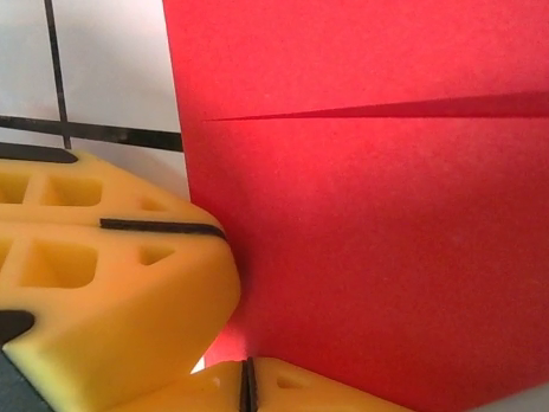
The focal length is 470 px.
**distance camera the paper @ 394,219**
About 67 millimeters.

**Measured from the camera, is the point at 163,60 farther than the point at 58,347? (yes/no)**
Yes.

**What distance is the point at 14,258 from the camera at?**
About 66 millimeters.

**Give me the depth of the point at 318,326.**
About 80 millimeters.

**Tell me the distance between the point at 205,378 and the paper @ 394,219.**
About 42 millimeters.

**From where this photo was taken, how far away is the point at 331,137?**
About 70 millimeters.

